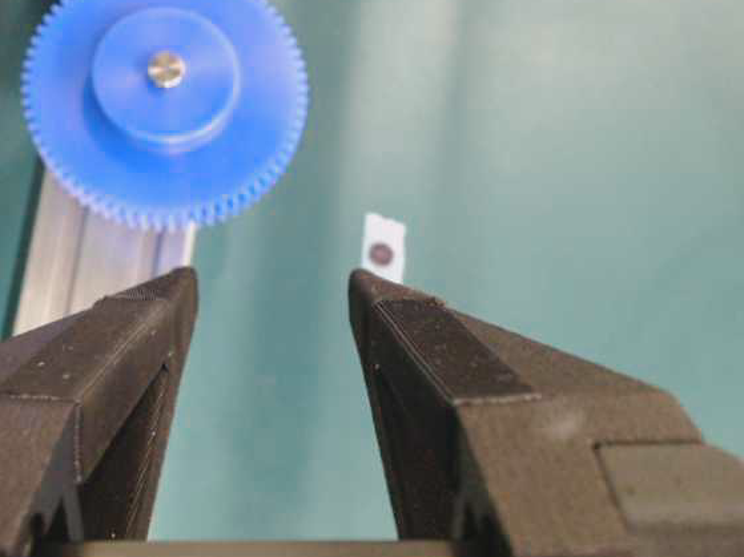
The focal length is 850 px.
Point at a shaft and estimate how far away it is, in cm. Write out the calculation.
Location: (168, 68)
Edges: (148, 69), (185, 69)
Apparent span = 185 - 148 = 37 px
Real span ≈ 1.2 cm
Depth = focal length * real span / apparent span = 850 * 1.2 / 37 = 27.6 cm
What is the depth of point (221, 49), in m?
0.281
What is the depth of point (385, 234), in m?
0.362
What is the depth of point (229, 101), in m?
0.276
